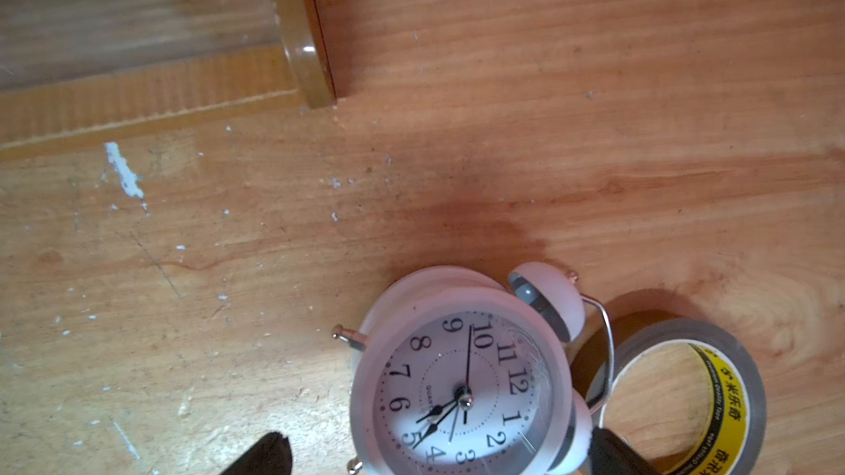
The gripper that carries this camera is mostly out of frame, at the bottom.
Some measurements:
In the photo, the white round clock is found to the right of the gripper.
In the wrist camera view, aligning the jaws with the tape roll takes a move of 0.145 metres to the right and 0.079 metres down.
For the fingertips to be even with the white round clock, the arm must advance 0.019 metres.
Depth-wise, along the approach, the tape roll lies in front of the fingers by 0.043 metres.
